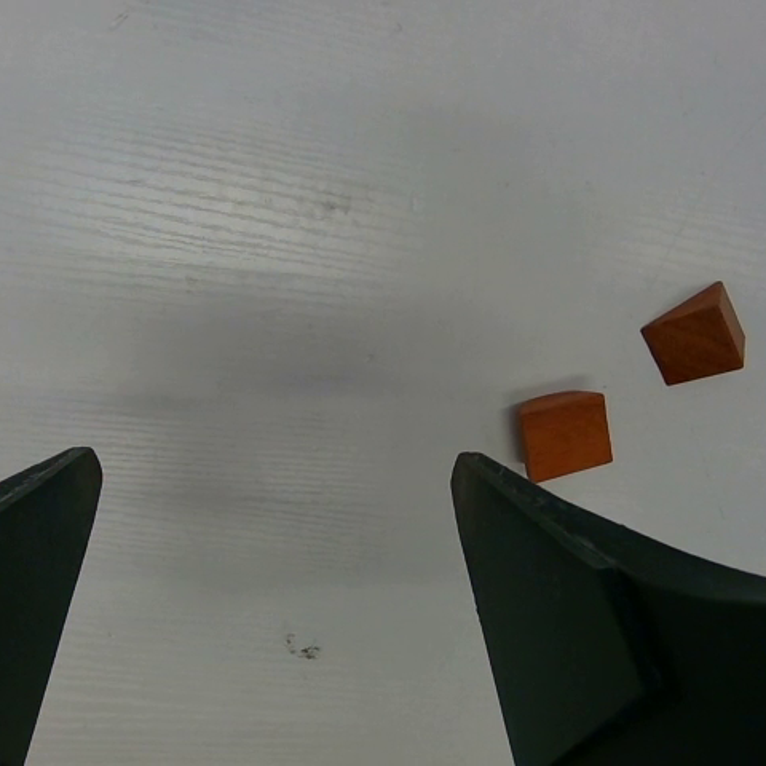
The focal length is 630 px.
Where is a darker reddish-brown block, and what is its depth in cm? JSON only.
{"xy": [696, 342], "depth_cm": 25.1}
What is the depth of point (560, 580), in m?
0.090
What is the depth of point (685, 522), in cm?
27.8
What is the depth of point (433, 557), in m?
0.267
